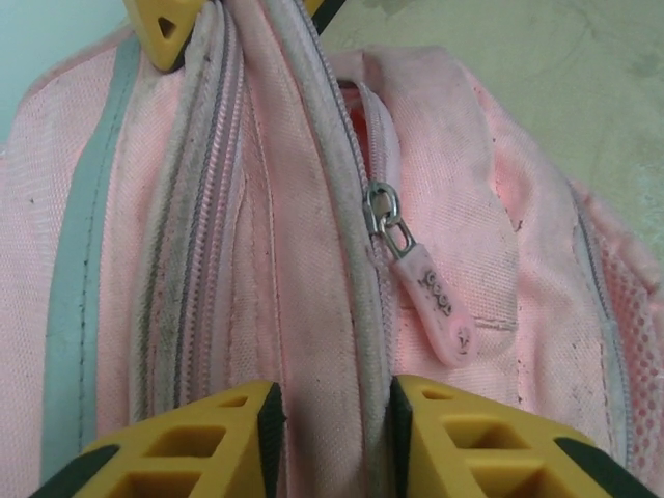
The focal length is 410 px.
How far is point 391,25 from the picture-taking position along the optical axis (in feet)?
1.221

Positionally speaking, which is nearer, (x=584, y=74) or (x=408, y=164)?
(x=408, y=164)

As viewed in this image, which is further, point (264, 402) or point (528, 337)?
point (528, 337)

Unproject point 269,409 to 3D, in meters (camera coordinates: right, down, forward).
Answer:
(-0.011, 0.031, 0.078)

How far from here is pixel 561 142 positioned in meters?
0.260

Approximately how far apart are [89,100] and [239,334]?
0.083 m

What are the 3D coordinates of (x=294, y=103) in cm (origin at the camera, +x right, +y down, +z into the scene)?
(-0.7, -3.1, 8.7)

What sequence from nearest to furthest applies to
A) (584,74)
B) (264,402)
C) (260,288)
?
(264,402) → (260,288) → (584,74)

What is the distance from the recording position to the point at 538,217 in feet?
0.383

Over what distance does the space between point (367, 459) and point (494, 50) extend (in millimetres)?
335

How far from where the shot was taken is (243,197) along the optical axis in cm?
9.9

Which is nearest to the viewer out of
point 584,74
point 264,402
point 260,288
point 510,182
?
point 264,402

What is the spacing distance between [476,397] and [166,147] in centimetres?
8.5

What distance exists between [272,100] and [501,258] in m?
0.069

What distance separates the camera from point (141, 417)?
9.1 cm

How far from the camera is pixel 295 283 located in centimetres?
9.3

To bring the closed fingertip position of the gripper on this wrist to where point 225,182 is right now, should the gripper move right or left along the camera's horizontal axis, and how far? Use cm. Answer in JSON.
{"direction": "left", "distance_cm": 2.6}

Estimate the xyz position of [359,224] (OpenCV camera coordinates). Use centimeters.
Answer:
(0.6, -0.5, 8.5)

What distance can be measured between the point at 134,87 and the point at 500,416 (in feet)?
0.385

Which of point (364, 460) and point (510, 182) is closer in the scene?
point (364, 460)

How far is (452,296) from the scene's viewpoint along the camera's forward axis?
9.4 cm

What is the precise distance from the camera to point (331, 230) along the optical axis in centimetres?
8.7

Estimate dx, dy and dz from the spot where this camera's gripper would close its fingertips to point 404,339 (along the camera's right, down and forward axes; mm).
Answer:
(16, -14, 1)

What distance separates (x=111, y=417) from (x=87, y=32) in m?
0.601

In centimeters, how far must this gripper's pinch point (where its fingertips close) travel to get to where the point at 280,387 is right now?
1.3

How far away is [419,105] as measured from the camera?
4.64 inches

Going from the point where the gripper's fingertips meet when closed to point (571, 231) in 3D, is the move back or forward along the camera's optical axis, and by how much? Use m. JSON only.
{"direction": "forward", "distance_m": 0.027}
